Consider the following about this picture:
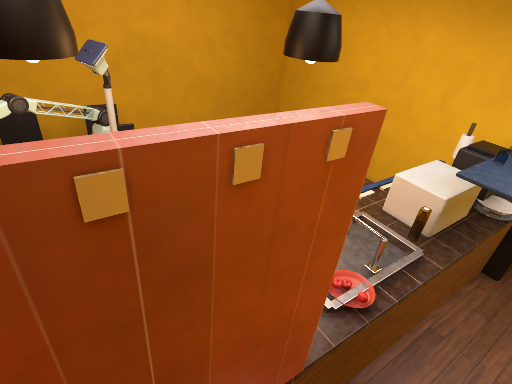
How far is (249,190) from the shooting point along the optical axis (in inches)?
23.27

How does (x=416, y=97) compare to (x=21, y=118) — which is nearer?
(x=21, y=118)

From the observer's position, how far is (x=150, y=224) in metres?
0.498

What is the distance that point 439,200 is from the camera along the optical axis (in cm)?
206.4

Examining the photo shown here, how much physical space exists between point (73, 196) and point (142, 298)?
25.2 cm

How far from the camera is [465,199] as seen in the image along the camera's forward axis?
2250 mm

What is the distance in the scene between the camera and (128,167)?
43.0 cm

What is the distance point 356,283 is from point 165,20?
4.439 meters

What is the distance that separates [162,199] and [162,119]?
499.5 cm

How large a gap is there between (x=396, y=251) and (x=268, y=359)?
1.351 m

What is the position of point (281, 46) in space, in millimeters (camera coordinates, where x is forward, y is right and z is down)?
(5748, 477, -2720)

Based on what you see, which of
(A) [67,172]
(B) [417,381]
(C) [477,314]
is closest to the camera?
(A) [67,172]

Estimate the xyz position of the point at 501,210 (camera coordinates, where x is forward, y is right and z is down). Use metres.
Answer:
(2.486, 1.985, 0.150)

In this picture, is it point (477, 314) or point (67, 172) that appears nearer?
point (67, 172)

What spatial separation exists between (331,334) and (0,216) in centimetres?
144.7

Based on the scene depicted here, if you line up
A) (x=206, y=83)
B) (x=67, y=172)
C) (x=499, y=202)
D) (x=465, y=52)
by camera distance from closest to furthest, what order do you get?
1. (x=67, y=172)
2. (x=499, y=202)
3. (x=465, y=52)
4. (x=206, y=83)

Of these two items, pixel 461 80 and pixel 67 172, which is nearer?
pixel 67 172

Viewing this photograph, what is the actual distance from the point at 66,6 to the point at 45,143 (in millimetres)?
4491

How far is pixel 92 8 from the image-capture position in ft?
12.787

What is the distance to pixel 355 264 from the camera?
189.8cm

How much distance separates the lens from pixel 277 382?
47.39 inches

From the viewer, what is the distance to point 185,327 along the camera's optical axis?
68.7 cm

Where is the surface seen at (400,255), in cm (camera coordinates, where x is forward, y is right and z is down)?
(201.2, 94.6, 41.6)
